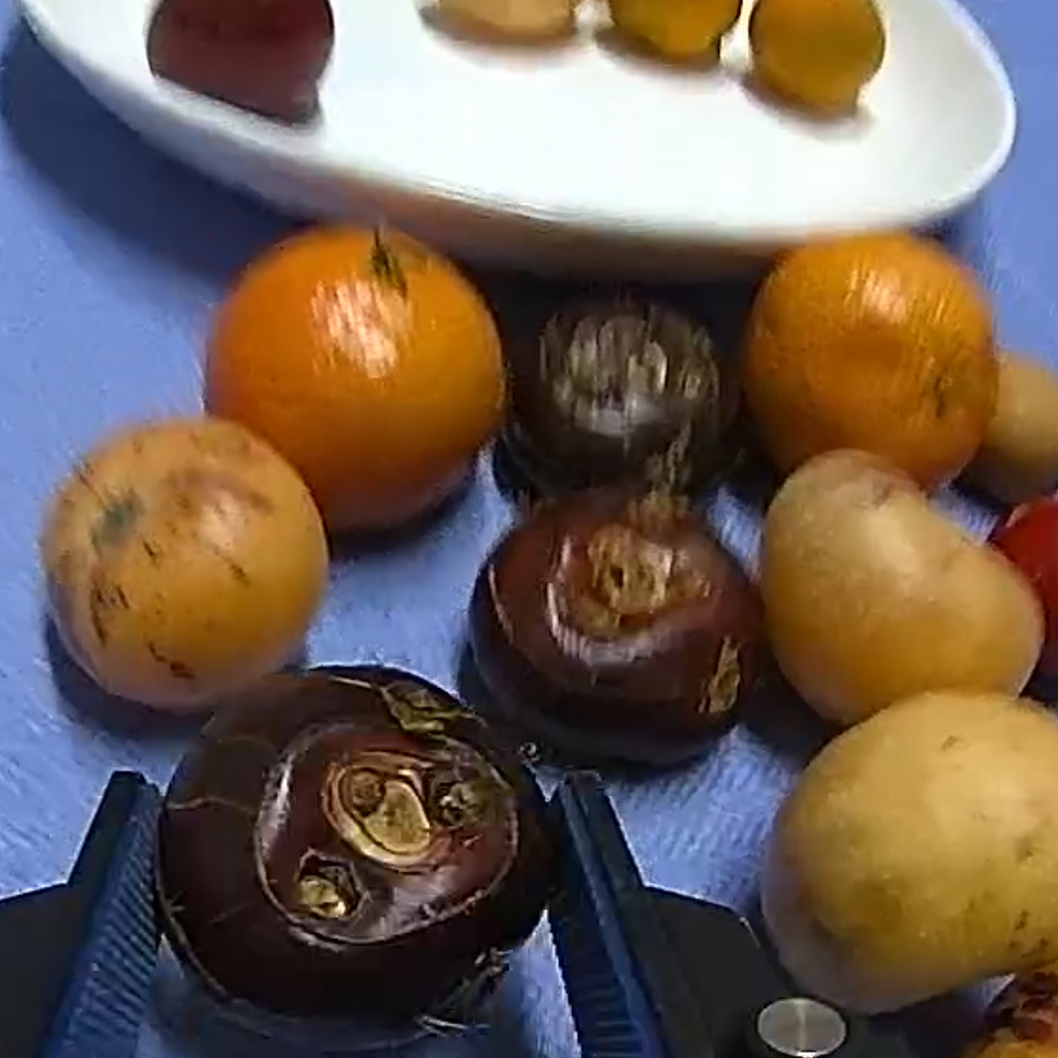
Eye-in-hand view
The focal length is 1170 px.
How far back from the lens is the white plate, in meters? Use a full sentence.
The estimated depth of the white plate from the camera is 0.252 meters.
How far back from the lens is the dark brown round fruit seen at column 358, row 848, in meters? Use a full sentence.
The estimated depth of the dark brown round fruit seen at column 358, row 848 from the camera is 0.105 meters.
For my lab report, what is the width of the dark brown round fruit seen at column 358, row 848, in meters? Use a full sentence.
The width of the dark brown round fruit seen at column 358, row 848 is 0.037 meters.
